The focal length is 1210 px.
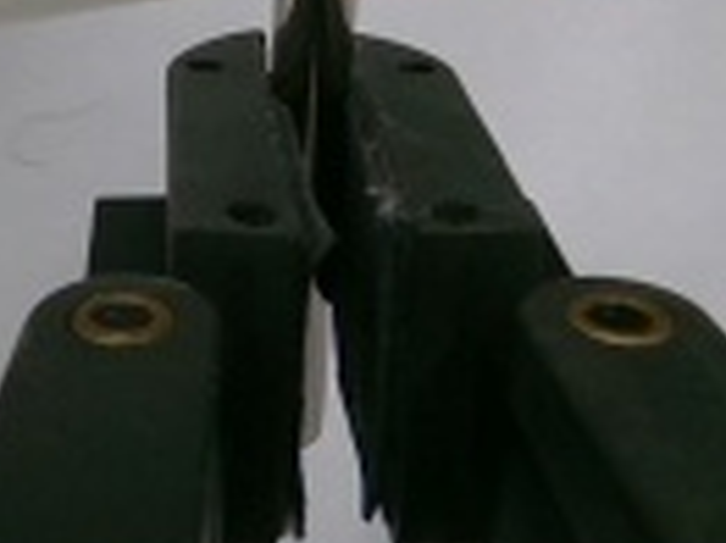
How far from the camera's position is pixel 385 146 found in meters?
0.091

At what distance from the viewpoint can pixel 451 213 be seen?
8.4cm

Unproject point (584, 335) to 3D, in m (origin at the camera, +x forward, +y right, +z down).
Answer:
(0.075, 0.013, 0.004)

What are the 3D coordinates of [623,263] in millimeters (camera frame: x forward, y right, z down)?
(167, 34, -2)

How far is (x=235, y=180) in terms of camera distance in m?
0.087

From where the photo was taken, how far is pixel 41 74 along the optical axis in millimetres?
172

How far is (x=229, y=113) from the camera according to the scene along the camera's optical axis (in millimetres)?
97

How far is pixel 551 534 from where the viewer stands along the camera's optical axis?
0.257 feet

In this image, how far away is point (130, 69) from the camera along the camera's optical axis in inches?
6.85

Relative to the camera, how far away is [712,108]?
0.181 metres

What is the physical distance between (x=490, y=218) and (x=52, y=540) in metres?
0.038

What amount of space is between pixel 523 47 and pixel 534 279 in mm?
107

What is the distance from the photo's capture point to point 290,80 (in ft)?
0.328

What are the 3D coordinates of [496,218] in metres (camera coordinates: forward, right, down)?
(0.083, 0.009, -0.004)
